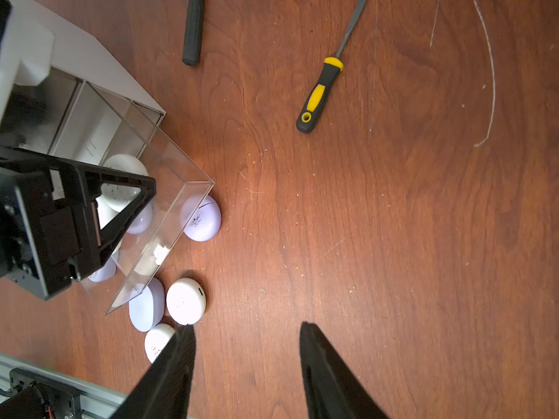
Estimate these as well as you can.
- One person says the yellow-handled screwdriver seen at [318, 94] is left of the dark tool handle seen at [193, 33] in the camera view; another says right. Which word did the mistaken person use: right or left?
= left
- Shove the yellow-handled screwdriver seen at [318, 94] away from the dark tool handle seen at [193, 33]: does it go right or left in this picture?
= right
